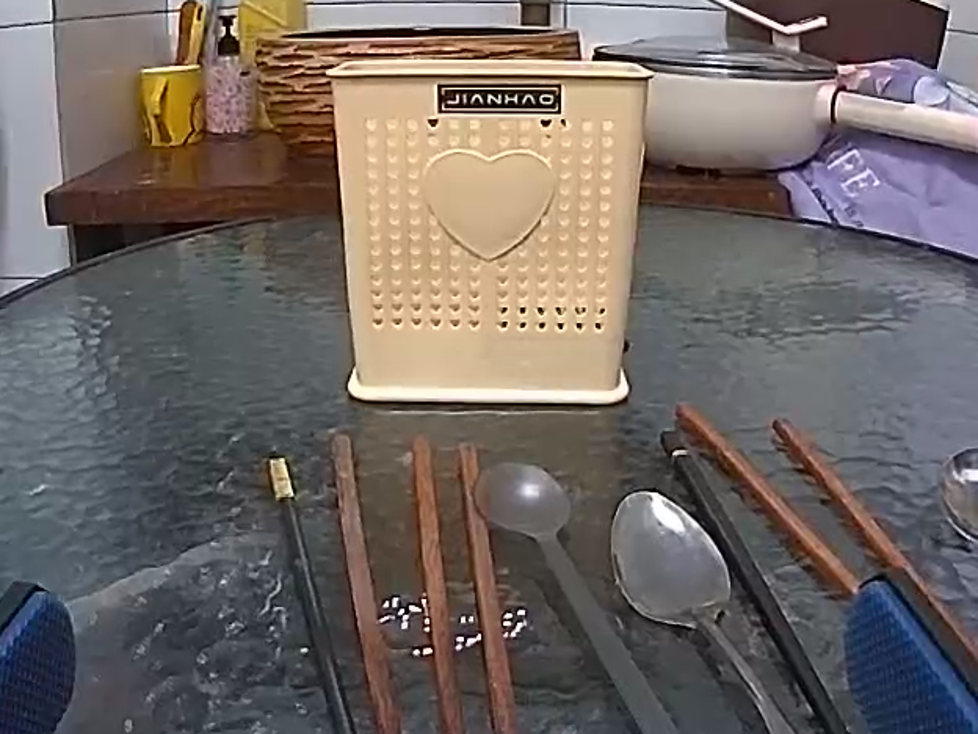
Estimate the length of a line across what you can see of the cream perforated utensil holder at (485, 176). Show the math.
Physical size ≈ 13.1 cm
Edges: (344, 232), (633, 232)
Apparent size = 633 − 344 = 289 px
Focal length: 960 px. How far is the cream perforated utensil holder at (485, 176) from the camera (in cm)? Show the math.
Distance = focal length × physical size / apparent size = 960 × 13.1 / 289 = 43.5 cm
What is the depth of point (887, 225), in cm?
93.4
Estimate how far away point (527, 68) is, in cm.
40.5
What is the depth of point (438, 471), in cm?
39.1
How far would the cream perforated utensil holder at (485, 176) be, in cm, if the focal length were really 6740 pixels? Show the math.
Distance = focal length × physical size / apparent size = 6740 × 13.1 / 289 = 305.5 cm
